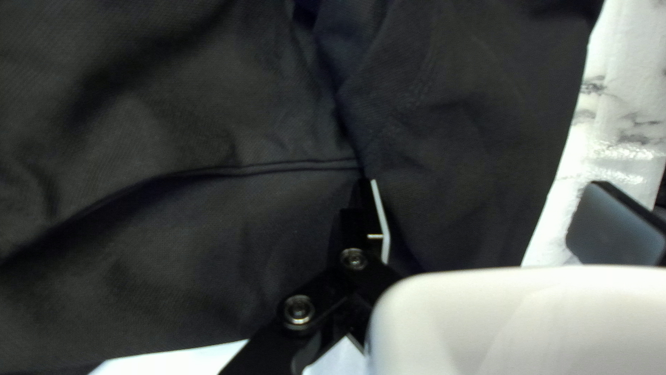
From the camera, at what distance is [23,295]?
0.088m

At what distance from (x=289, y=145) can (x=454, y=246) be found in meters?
0.088

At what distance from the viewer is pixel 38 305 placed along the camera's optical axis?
3.56 inches

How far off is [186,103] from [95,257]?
5.0 centimetres

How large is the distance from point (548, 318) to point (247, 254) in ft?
0.305

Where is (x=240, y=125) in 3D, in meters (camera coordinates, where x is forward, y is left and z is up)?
(0.119, 0.027, 0.021)

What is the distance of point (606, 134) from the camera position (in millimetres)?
279

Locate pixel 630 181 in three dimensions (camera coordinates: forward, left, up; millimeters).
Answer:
(319, -267, 6)

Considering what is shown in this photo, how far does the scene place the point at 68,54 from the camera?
8.3 centimetres

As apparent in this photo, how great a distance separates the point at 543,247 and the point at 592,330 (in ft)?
0.742

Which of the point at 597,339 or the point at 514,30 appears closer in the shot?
the point at 597,339

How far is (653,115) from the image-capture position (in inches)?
12.43

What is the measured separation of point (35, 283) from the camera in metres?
0.090

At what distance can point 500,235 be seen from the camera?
177mm

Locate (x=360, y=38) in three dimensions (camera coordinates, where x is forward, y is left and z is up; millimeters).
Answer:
(127, -12, 52)

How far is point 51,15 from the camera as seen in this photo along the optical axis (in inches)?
3.23

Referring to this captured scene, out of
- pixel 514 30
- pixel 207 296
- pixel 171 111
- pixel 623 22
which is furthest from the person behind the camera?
pixel 623 22

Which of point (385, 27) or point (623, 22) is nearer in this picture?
point (385, 27)

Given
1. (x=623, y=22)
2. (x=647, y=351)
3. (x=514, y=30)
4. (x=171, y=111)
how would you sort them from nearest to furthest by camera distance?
1. (x=647, y=351)
2. (x=171, y=111)
3. (x=514, y=30)
4. (x=623, y=22)

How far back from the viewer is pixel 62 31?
82 mm

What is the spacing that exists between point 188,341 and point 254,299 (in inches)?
1.01
